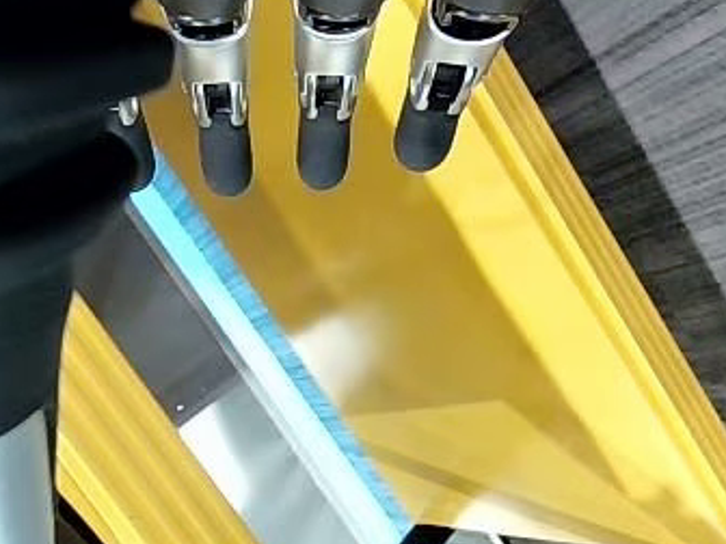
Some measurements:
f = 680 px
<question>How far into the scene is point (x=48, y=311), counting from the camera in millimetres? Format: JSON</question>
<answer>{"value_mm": 65}</answer>
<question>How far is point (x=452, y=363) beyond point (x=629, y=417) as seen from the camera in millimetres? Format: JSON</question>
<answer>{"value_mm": 103}</answer>
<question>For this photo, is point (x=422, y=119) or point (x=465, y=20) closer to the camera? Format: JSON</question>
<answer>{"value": "point (x=465, y=20)"}</answer>
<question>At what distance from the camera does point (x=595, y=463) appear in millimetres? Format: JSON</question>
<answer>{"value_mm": 566}</answer>
